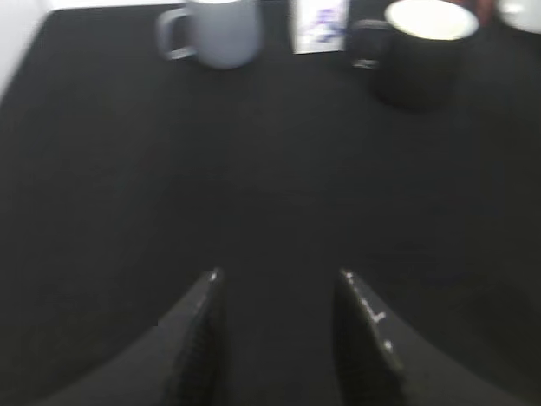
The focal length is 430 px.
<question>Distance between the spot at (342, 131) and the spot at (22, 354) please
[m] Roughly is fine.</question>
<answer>About 0.32m, straight-line.</answer>
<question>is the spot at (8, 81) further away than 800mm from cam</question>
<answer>No</answer>
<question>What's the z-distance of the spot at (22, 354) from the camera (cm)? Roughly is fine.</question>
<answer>The spot at (22, 354) sits about 28cm away.</answer>
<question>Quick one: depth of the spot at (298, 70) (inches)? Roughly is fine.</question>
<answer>Its depth is about 20in.</answer>
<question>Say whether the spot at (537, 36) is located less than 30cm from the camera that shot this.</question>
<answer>No</answer>
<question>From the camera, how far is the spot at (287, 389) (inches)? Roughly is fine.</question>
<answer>Close to 11in.</answer>
